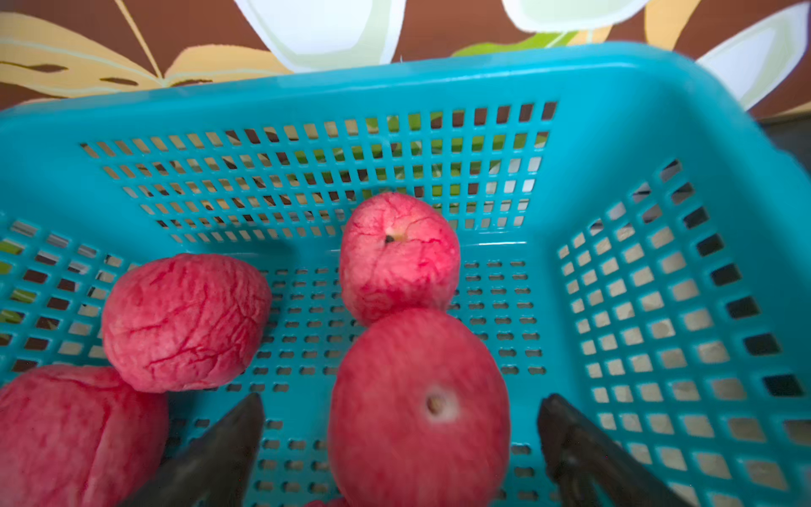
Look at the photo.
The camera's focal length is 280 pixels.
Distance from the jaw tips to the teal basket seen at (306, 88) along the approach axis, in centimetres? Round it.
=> 9 centimetres
